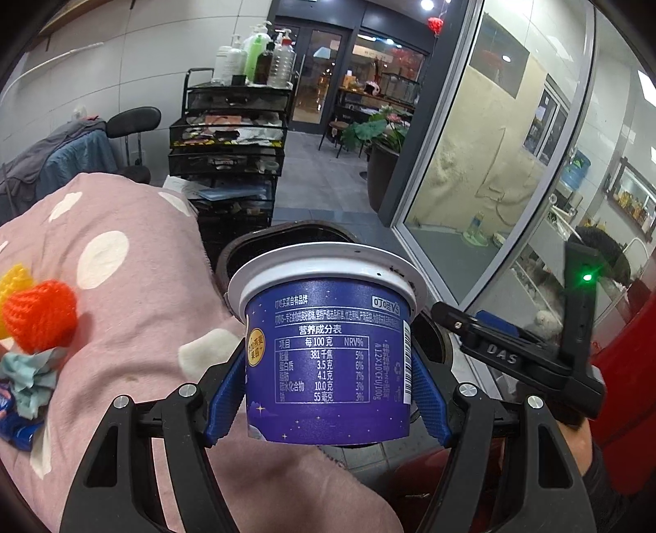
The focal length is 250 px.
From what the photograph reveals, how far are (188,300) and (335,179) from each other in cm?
255.1

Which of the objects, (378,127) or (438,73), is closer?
(438,73)

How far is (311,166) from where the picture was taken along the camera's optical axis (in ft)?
8.77

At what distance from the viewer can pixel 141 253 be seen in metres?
0.19

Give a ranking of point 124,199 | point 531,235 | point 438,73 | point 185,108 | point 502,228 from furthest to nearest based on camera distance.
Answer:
point 502,228, point 438,73, point 531,235, point 185,108, point 124,199

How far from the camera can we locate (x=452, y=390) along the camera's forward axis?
7.4 centimetres

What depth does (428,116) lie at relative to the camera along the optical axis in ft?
3.83

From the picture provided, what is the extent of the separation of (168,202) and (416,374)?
362 mm

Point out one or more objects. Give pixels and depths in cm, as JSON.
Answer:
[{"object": "purple yogurt cup", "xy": [326, 353], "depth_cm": 7.1}]

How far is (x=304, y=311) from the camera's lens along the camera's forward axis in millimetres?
78

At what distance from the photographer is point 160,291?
0.564 ft

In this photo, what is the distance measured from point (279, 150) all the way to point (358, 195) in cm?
180.3

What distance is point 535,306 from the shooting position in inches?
30.71

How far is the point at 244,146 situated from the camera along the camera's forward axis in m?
0.58

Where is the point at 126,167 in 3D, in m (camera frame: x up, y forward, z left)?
(0.513, 0.821, 0.961)

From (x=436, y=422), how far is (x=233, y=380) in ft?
0.24

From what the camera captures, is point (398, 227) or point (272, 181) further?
point (398, 227)

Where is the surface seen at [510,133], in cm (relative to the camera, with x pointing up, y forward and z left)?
(104.5, 126.0, -132.9)
